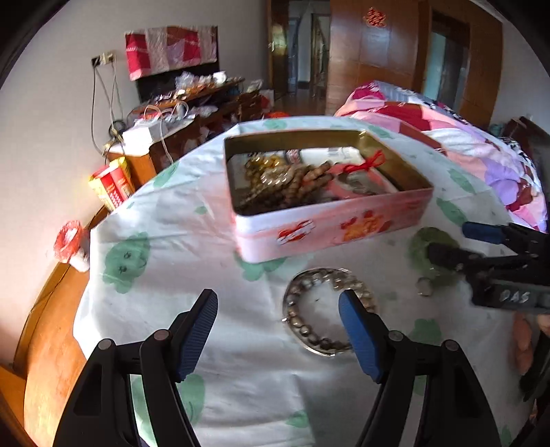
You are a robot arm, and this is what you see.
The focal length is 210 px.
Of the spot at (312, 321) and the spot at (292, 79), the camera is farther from the spot at (292, 79).
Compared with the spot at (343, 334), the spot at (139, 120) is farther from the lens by 85.2 cm.
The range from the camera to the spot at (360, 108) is 81.5 cm.
